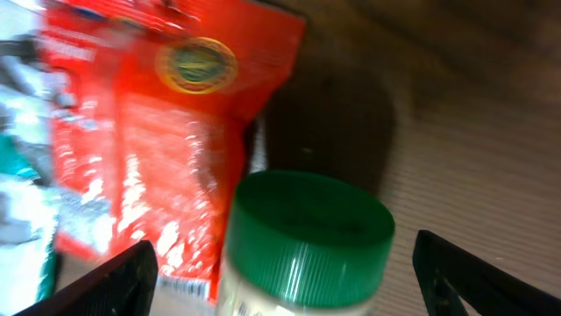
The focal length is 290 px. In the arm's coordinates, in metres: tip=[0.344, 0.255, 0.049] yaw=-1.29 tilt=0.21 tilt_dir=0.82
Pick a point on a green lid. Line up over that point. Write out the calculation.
Green lid: pixel (310, 228)
Where the gripper would land: (277, 261)
Offset right in the picture ≈ 0.011 m
Offset up in the picture ≈ 0.008 m
Picture right, in the arm's axes = (cos(yaw), sin(yaw)) = (cos(-1.29), sin(-1.29)) = (0.277, -0.961)
Picture up, in the arm's axes = (-sin(yaw), cos(yaw)) = (0.961, 0.277)
Move = offset right × picture right + offset up × picture up = 0.011 × (0.277, -0.961) + 0.008 × (0.961, 0.277) = (0.011, -0.008) m
New position = tip + move = (0.344, 0.255) + (0.011, -0.008) = (0.355, 0.247) m
Length of the move = √(0.011² + (-0.008)²) = 0.014 m
Lined up before the move (within 0.02 m)? 0.014 < 0.02, so yes
